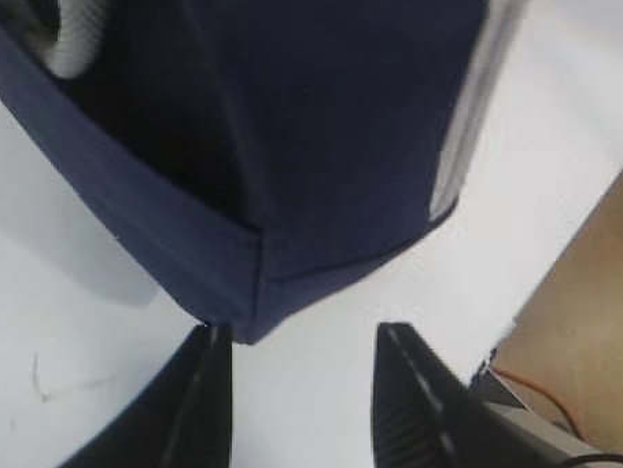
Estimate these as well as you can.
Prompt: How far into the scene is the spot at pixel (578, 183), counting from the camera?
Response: about 39.3 cm

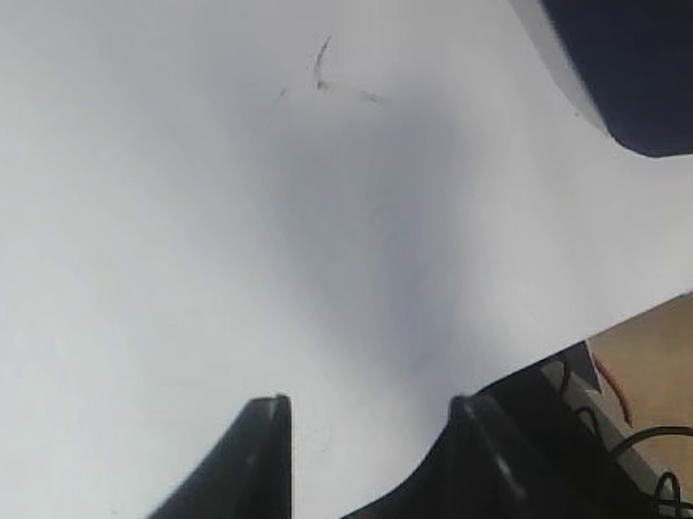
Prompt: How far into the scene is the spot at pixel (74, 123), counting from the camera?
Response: about 29.0 cm

